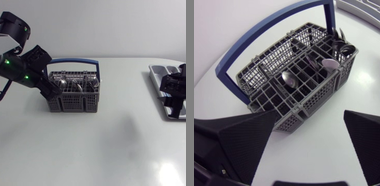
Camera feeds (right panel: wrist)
Find the distance between the surface at (335, 118) and the surface at (308, 137). Give it in mm.
=> 79 millimeters.
Compute the depth of the surface at (335, 118) in camera coordinates. Give it in mm.
=> 258 millimeters.
Please determine whether the surface at (308, 137) is closer to the camera than the surface at (289, 84). Answer yes or no.
=> No.
Report the depth value at the surface at (379, 88). Give it in mm.
=> 245 millimeters.
How far does the surface at (297, 94) lie from the point of view of this shot? Give it in mm.
=> 185 millimeters.
How far is the surface at (297, 94) from the surface at (364, 99)? Give it in mm.
=> 191 millimeters.
